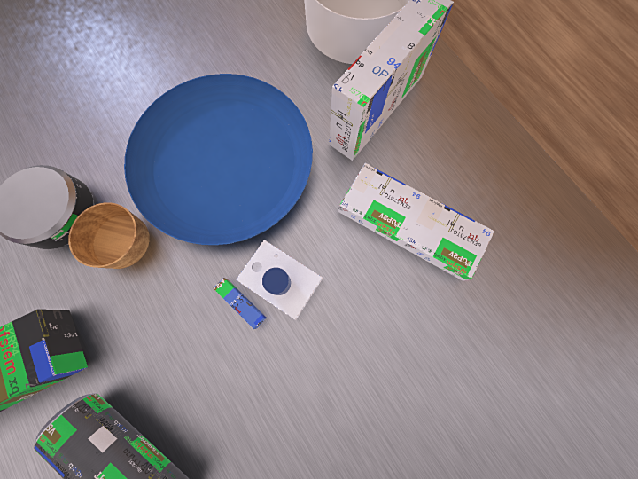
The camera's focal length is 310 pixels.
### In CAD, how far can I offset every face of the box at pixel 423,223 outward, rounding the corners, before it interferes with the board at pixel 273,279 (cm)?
7.2

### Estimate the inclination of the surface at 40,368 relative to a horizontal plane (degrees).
0

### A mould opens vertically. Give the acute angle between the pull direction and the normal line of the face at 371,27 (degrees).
90

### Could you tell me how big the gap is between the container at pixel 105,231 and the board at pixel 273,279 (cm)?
10.7

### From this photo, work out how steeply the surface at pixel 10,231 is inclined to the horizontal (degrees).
1

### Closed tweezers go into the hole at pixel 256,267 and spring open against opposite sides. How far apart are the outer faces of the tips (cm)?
1.1

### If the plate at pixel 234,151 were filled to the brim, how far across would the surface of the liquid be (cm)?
20.2

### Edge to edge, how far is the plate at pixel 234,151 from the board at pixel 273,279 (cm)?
0.8

